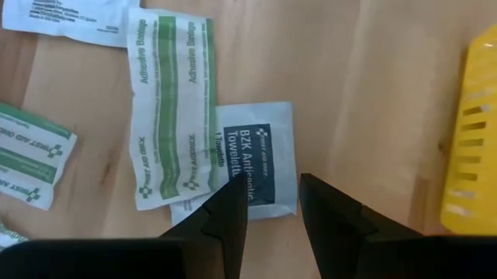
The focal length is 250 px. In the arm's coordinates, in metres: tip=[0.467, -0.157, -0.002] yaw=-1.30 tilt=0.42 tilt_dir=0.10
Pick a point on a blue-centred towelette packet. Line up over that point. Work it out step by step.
Blue-centred towelette packet: at (261, 158)
Where the gripper would land: (277, 181)
Gap right in the picture ≈ -0.007 m
Gap up in the picture ≈ 0.010 m
Picture right, in the arm's axes = (cos(yaw), sin(yaw)) = (cos(-1.30), sin(-1.30)) = (0.267, -0.964)
Picture up, in the arm's axes = (-sin(yaw), cos(yaw)) = (0.964, 0.267)
Move = gap right · picture right + gap up · picture up = -0.007 · (0.267, -0.964) + 0.010 · (0.964, 0.267) = (0.008, 0.009) m
Goal = tip + move = (0.467, -0.157) + (0.008, 0.009) = (0.475, -0.148) m
Length of the move = √(0.008² + 0.009²) = 0.012 m
Already lined up (within 0.02 m)? 0.012 < 0.02, so yes
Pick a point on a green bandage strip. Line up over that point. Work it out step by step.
Green bandage strip: at (172, 108)
Where the gripper would land: (277, 181)
Gap right in the picture ≈ -0.046 m
Gap up in the picture ≈ 0.030 m
Picture right, in the arm's axes = (cos(yaw), sin(yaw)) = (cos(-1.30), sin(-1.30)) = (0.267, -0.964)
Picture up, in the arm's axes = (-sin(yaw), cos(yaw)) = (0.964, 0.267)
Move = gap right · picture right + gap up · picture up = -0.046 · (0.267, -0.964) + 0.030 · (0.964, 0.267) = (0.017, 0.052) m
Goal = tip + move = (0.467, -0.157) + (0.017, 0.052) = (0.484, -0.105) m
Length of the move = √(0.017² + 0.052²) = 0.055 m
Already lined up (within 0.02 m)? 0.055 ≥ 0.02, so no
